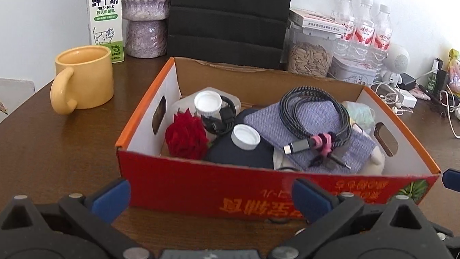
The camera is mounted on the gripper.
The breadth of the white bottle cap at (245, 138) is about 0.03 meters.
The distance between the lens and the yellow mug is 0.34 meters.
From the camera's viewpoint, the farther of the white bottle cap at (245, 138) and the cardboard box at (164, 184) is the white bottle cap.
